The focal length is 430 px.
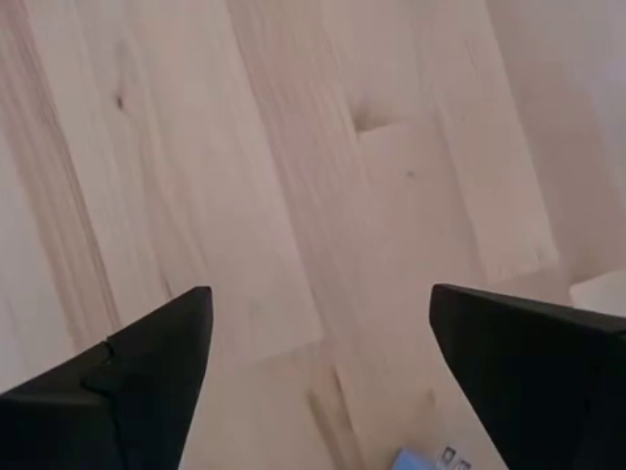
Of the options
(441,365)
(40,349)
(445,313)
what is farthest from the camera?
(441,365)

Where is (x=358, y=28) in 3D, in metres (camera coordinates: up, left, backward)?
(0.110, -0.024, -0.228)

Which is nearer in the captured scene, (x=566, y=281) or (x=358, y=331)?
(x=358, y=331)

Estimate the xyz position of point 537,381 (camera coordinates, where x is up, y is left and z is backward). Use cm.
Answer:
(-2.4, -3.7, -7.2)

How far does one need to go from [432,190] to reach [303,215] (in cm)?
7.2

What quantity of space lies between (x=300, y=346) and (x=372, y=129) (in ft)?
0.39

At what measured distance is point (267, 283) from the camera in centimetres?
21.6

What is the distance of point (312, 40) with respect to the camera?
22.3cm

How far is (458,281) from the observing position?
236 millimetres

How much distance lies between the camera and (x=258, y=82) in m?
0.22

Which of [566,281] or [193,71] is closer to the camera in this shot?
[193,71]

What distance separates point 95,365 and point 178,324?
19 millimetres

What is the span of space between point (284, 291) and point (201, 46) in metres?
0.13

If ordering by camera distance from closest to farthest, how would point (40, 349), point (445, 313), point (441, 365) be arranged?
point (445, 313), point (40, 349), point (441, 365)

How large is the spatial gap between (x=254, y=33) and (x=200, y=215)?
0.10 meters

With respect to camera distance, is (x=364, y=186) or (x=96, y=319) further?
(x=364, y=186)

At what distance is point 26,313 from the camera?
195mm

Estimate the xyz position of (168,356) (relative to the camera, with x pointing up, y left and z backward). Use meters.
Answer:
(-0.022, 0.026, -0.076)

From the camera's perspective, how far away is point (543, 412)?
0.07 meters

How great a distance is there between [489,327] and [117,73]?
0.20 metres

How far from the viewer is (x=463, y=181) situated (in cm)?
23.8

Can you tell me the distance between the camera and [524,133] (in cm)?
24.6

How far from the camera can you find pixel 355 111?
0.23 metres
